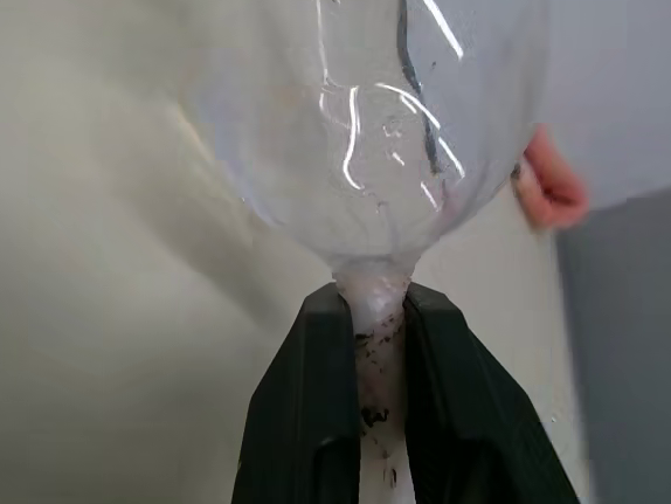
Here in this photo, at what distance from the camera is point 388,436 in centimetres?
7.8

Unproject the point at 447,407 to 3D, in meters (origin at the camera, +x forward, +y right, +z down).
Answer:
(0.061, 0.015, 0.021)

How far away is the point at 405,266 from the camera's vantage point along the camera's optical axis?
0.288ft

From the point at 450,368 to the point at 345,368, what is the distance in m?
0.015

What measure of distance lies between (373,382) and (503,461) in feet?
0.081

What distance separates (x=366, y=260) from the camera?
85 mm

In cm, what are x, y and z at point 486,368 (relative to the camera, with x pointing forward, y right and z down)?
(6.8, 2.2, 1.7)

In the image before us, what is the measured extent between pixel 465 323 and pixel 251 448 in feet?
0.124

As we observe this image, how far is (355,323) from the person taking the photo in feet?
0.260

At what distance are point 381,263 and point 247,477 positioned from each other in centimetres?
4.2

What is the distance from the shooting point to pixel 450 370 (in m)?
0.066

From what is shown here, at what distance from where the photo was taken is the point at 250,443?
6.1 cm

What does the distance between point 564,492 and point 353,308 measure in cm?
3.9

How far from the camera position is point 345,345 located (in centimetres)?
6.9

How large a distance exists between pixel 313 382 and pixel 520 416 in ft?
0.093

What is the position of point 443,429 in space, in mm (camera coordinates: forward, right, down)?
(60, 14, 23)

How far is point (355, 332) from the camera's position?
0.079 metres

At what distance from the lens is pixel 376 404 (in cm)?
7.7
